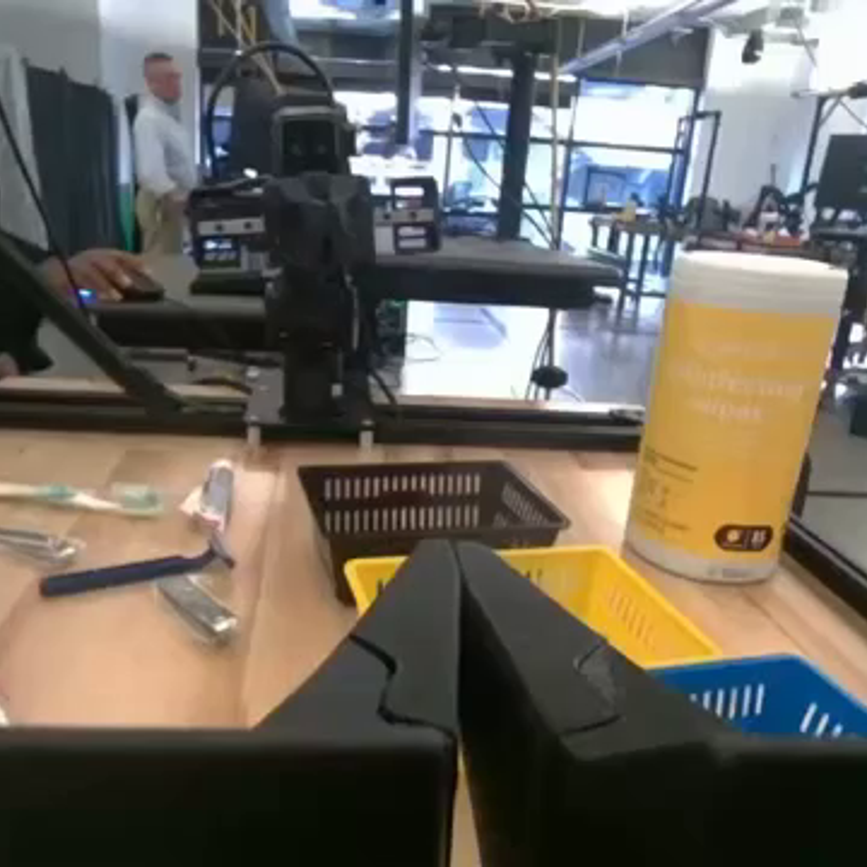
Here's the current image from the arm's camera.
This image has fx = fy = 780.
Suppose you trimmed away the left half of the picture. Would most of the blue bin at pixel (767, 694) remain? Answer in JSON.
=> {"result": "yes"}
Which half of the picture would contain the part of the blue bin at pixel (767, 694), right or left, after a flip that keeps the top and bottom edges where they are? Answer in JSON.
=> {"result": "left"}
